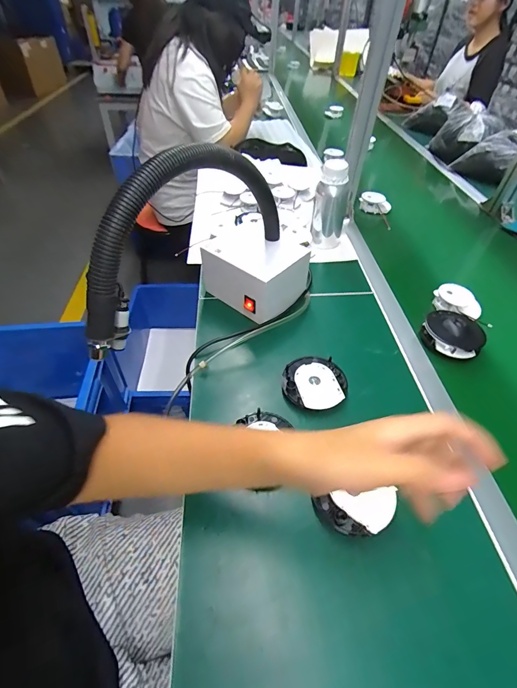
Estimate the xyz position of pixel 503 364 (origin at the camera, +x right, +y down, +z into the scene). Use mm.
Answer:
(579, 47, 803)

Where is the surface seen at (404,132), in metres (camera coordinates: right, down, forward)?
(0.671, -0.980, 1.519)

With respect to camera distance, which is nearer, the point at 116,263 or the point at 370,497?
the point at 116,263

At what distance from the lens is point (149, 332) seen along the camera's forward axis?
1.505 metres

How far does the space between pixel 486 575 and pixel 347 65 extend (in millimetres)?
2746

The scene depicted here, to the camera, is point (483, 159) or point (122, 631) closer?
point (122, 631)

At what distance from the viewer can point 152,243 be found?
1591 mm

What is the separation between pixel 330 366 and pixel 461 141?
1.114 meters

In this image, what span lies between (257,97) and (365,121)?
576 millimetres

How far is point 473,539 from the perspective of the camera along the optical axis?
0.400m

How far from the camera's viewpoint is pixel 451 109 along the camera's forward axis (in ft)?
4.427

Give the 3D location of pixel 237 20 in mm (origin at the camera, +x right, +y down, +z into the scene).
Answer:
(-59, -932, 932)

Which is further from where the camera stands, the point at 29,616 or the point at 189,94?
the point at 189,94

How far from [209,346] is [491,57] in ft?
6.679

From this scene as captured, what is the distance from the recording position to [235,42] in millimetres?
998

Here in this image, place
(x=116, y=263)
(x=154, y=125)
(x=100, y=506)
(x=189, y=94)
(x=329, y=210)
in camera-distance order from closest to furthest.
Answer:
1. (x=116, y=263)
2. (x=100, y=506)
3. (x=329, y=210)
4. (x=189, y=94)
5. (x=154, y=125)

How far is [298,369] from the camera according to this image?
20.49 inches

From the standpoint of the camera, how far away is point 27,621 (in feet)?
1.310

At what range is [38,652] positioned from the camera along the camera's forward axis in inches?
15.02

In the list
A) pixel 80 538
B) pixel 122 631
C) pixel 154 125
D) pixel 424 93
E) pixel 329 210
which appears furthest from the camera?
pixel 424 93

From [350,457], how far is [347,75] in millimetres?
2765

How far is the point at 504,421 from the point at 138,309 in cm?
129.8

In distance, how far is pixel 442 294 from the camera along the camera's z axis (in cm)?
64.1
